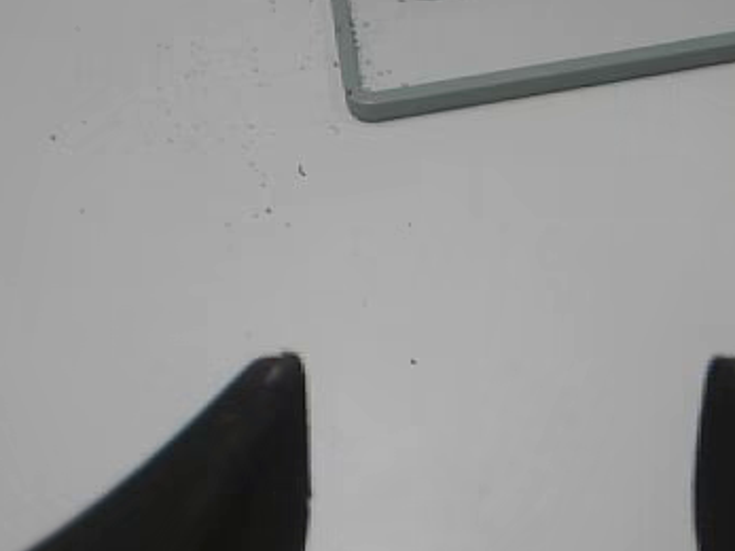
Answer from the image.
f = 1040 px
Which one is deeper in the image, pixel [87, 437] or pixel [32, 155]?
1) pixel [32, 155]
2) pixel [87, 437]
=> 1)
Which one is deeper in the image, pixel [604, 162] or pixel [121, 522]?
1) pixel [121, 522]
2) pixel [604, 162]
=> 2)
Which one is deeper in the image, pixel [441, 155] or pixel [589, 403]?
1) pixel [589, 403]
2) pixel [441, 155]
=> 2)
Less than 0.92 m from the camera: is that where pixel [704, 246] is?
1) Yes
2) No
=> 1)
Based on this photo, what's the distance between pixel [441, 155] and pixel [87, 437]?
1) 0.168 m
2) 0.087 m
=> 1)
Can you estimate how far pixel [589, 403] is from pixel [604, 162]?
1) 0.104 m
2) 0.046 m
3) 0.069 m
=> 1)
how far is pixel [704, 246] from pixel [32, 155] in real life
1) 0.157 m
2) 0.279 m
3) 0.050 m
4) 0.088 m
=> 2)
